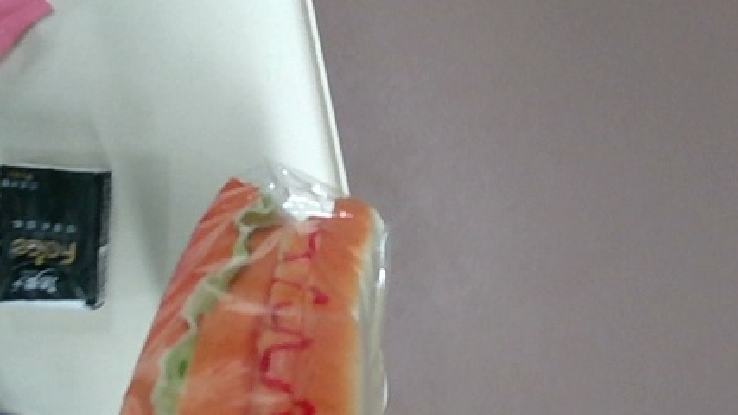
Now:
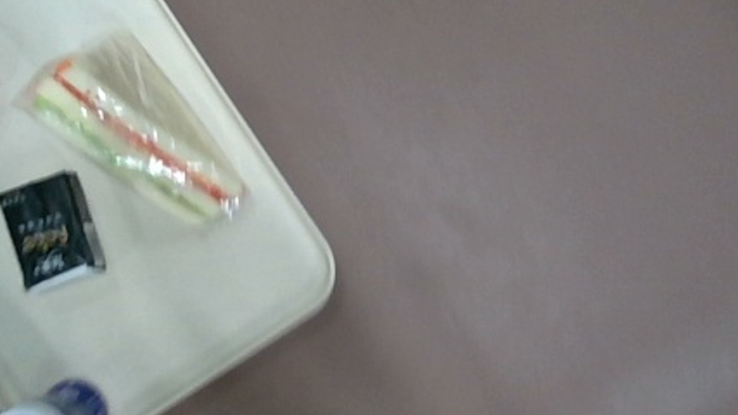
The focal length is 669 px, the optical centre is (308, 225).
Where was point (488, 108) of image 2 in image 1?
[626, 299]
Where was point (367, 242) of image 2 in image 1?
[426, 393]
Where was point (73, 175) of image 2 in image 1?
[107, 177]
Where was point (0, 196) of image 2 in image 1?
[4, 170]
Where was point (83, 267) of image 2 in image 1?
[79, 302]
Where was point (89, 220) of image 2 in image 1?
[106, 242]
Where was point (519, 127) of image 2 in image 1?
[648, 334]
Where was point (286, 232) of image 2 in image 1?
hidden
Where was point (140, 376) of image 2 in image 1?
out of view
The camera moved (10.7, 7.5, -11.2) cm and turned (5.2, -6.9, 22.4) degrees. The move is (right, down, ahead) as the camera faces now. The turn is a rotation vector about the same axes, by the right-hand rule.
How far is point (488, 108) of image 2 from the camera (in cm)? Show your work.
In image 1: (626, 299)
Lens distortion: small
Without the rotation = (626, 299) rotated by (-5.2, 6.9, -22.4) degrees = (749, 213)
Parallax in x = 749 - 488 = 261 px
Pixels from centre = 749 - 308 = 441 px
Depth = (focal length * move right - pixels from centre * move ahead) / parallax = (669 * 10.7 - 441 * (-11.2)) / 261 = (7158.3 - (-4939.2)) / 261 = 12097.5 / 261 = 46.4 cm
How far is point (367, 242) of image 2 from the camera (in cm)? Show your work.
In image 1: (426, 393)
Lens distortion: small
Without the rotation = (426, 393) rotated by (-5.2, 6.9, -22.4) degrees = (585, 387)
Parallax in x = 585 - 367 = 218 px
Pixels from centre = 585 - 308 = 277 px
Depth = (focal length * move right - pixels from centre * move ahead) / parallax = (669 * 10.7 - 277 * (-11.2)) / 218 = (7158.3 - (-3102.4)) / 218 = 10260.7 / 218 = 47.1 cm
